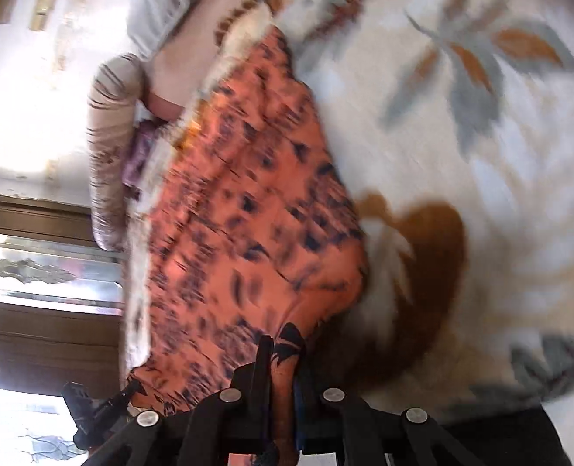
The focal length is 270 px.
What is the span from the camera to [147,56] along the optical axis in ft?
1.483

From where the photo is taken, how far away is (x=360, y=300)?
14.6cm

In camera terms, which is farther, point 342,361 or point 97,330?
point 97,330

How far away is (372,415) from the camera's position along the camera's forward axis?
6.1 centimetres

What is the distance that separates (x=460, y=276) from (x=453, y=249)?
13 mm

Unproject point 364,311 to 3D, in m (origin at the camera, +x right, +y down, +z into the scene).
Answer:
(0.044, 0.043, 0.142)

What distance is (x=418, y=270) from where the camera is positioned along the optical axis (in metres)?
0.124

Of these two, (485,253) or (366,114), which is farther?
(366,114)

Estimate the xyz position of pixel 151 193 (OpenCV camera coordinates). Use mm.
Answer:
(-349, -111, 637)

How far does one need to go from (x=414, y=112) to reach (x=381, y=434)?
16.1cm

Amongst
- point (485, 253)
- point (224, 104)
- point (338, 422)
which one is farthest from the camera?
point (224, 104)

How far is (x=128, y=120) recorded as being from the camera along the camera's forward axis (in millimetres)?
582

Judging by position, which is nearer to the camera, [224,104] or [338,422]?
[338,422]

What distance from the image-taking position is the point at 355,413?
0.062 meters

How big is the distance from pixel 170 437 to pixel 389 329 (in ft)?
0.379

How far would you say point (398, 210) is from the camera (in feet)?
0.458

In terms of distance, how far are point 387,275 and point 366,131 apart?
0.096m

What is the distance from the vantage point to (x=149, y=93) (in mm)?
595

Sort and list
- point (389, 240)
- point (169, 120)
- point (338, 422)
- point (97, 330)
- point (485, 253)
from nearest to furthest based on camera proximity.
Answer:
point (338, 422)
point (485, 253)
point (389, 240)
point (169, 120)
point (97, 330)

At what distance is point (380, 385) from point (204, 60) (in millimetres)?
674

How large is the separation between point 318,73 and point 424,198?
6.07 inches

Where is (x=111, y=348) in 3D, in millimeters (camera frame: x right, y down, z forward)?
(-833, 517, 989)

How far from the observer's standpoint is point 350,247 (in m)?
0.146
